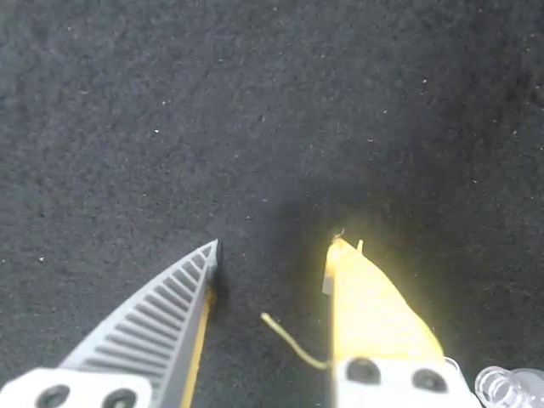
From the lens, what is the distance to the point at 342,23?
0.469 feet

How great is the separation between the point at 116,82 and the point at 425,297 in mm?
160

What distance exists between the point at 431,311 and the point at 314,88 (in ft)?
0.378

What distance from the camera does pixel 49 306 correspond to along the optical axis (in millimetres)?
173

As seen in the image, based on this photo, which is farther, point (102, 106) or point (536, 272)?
point (536, 272)

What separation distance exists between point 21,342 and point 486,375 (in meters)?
0.220

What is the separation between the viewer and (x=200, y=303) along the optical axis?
109 mm

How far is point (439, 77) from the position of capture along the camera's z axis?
0.150m

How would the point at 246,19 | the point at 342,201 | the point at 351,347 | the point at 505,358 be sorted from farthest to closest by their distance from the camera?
the point at 505,358
the point at 342,201
the point at 246,19
the point at 351,347

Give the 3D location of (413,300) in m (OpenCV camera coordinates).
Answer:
(0.069, 0.046, 0.178)

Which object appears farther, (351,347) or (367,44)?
(367,44)

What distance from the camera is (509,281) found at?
0.582 ft

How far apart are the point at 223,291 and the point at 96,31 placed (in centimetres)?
11.5

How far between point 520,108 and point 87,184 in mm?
177

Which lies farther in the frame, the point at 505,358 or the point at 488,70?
the point at 505,358

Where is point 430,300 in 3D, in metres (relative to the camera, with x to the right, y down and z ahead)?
(0.077, 0.047, 0.178)

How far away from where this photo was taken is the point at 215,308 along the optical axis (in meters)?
0.175

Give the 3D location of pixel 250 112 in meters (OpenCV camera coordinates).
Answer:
(-0.005, -0.034, 0.151)

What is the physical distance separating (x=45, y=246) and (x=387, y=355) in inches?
5.69

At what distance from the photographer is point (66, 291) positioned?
171 millimetres

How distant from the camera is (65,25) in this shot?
14.0 centimetres

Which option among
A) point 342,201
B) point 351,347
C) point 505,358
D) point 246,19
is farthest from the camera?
point 505,358

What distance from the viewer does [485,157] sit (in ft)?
0.525
